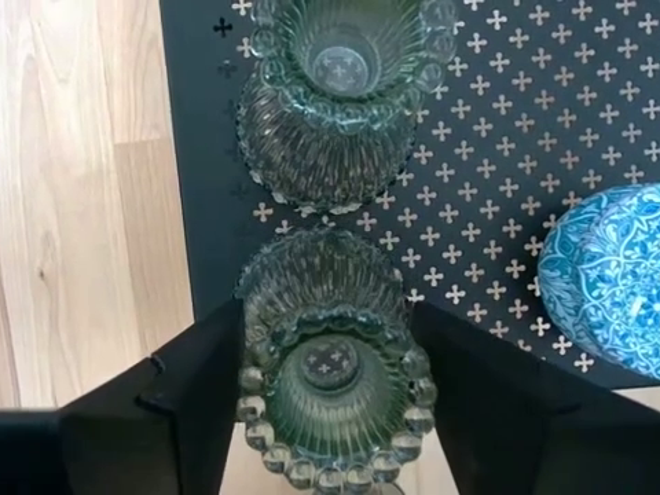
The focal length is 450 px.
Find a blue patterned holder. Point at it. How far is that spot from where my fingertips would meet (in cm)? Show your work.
Where the fingertips would meet: at (335, 324), depth ≈ 10.9 cm
Blue patterned holder: at (642, 281), depth ≈ 13.3 cm
Forward = object depth - fingertip depth = 13.3 - 10.9 = 2.4 cm
Right of the fingertips ≈ 9.5 cm
Down from the fingertips ≈ -0.9 cm
Total distance = √(forward² + right² + down²) = √(2.4² + 9.5² + (-0.9)²) = 9.8 cm
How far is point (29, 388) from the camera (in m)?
0.323
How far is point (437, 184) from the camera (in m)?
0.171
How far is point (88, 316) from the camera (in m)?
0.319
